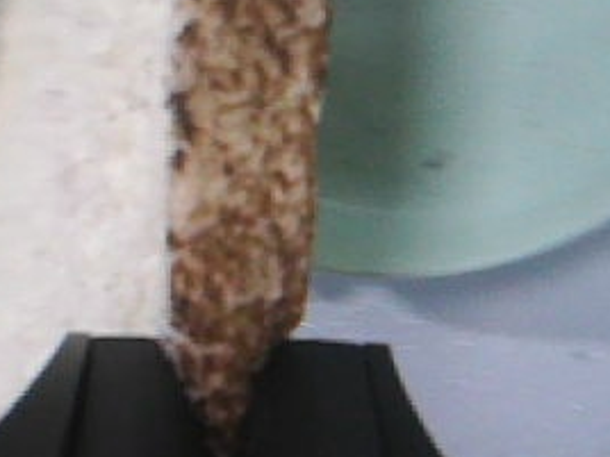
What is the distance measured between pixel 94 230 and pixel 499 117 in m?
0.090

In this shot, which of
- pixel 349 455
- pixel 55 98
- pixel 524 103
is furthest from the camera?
pixel 524 103

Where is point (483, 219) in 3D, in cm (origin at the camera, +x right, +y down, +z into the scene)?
(3.1, -0.2, 20.0)

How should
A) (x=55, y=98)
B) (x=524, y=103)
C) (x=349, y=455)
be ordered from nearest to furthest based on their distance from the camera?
1. (x=349, y=455)
2. (x=55, y=98)
3. (x=524, y=103)

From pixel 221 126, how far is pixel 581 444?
0.432ft

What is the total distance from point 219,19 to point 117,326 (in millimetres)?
49

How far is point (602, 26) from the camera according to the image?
0.193 meters

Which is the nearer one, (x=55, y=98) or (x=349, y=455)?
(x=349, y=455)

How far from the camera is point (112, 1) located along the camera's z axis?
0.149 m

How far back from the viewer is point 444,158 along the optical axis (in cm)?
21.2

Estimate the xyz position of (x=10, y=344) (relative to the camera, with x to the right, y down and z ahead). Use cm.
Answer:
(-4.2, 1.7, 16.0)

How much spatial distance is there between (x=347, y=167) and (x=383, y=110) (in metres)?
0.014

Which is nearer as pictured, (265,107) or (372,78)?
(265,107)

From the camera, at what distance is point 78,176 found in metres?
0.149

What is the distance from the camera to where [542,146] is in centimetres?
20.1

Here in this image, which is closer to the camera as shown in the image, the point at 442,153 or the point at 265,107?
the point at 265,107

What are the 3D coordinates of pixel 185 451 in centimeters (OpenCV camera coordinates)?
(-1.0, 1.9, 9.7)

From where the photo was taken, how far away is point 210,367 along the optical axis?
10.7cm

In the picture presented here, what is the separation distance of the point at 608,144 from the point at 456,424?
6.7 centimetres

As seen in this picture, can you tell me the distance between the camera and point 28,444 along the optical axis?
92 mm

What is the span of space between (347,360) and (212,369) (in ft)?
0.043

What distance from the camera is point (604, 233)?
0.667 feet

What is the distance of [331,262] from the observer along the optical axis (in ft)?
0.694
